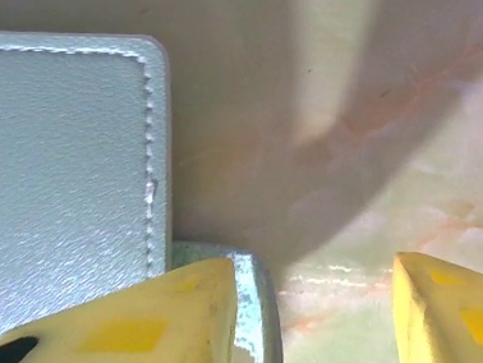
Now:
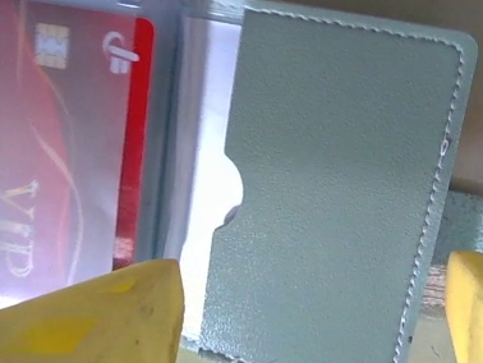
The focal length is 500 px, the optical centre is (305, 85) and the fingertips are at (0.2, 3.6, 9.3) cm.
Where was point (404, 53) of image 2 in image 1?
[74, 75]
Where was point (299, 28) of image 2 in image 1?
out of view
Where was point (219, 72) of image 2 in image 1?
out of view
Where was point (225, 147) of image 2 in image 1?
out of view
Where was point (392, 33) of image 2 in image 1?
[55, 52]
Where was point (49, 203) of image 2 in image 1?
out of view
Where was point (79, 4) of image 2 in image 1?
out of view
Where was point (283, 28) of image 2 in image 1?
out of view
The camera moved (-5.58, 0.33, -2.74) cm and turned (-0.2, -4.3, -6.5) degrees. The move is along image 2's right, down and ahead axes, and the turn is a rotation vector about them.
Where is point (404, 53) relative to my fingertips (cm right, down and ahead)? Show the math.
Same point in image 1: (74, 75)
Lens distortion: small
With the camera's turn undone = (74, 75) rotated by (0.2, 4.3, 6.5) degrees = (121, 50)
Disparity in x = 121 - 404 = -283 px
Pixels from centre = 121 - 305 = -184 px
Depth = (focal length · move right - pixels from centre · move ahead) / disparity = (500 · (-5.58) - (-184) · (-2.74)) / (-283) = (-2790 - 504.16) / (-283) = -3294.16 / (-283) = 11.6 cm
Right of the camera = (x - centre x) · depth / focal length = (404 - 305) · 11.6 / 500 = 2.3 cm
Down from the camera = (y - centre y) · depth / focal length = (53 - 85) · 11.6 / 500 = -0.7 cm
From the fingertips = (right, down, depth) - fingertips = (2.3, -0.7, 11.6) - (0.2, 3.6, 9.3) = (2.1, -4.3, 2.3) cm
Would the fingertips close on that exact spot? no
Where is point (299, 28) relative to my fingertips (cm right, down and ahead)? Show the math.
Same point in image 1: out of view, so can't triangulate
Estimated depth ≈ 12.6 cm
Right of the camera = (x - centre x) · depth / focal length = (299 - 305) · 12.6 / 500 = -0.2 cm
Down from the camera = (y - centre y) · depth / focal length = (28 - 85) · 12.6 / 500 = -1.4 cm
From the fingertips = (right, down, depth) - fingertips = (-0.2, -1.4, 12.6) - (0.2, 3.6, 9.3) = (-0.4, -5.0, 3.3) cm
Would the fingertips close on that exact spot? no
